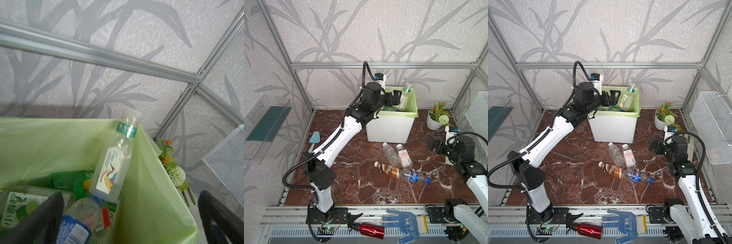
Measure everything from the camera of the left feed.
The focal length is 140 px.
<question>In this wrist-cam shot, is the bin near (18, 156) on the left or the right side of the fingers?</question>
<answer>left</answer>
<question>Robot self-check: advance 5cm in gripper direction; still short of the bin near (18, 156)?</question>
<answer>Yes.</answer>
